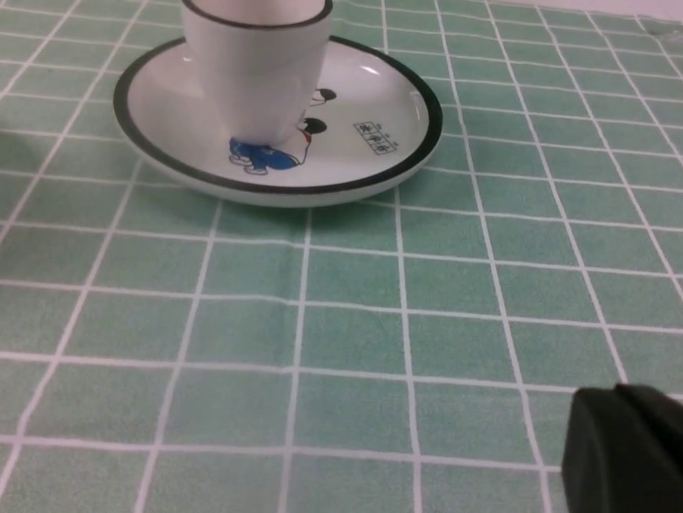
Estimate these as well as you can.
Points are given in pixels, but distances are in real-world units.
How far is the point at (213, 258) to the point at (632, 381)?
~20.1 cm
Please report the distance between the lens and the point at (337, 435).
The depth is 24.8 cm.
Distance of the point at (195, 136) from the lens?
38.2 cm or so.
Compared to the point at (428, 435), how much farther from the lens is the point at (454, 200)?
My estimate is 11.5 cm.
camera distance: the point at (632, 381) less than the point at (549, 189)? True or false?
true
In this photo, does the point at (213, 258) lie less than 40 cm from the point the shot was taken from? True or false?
true
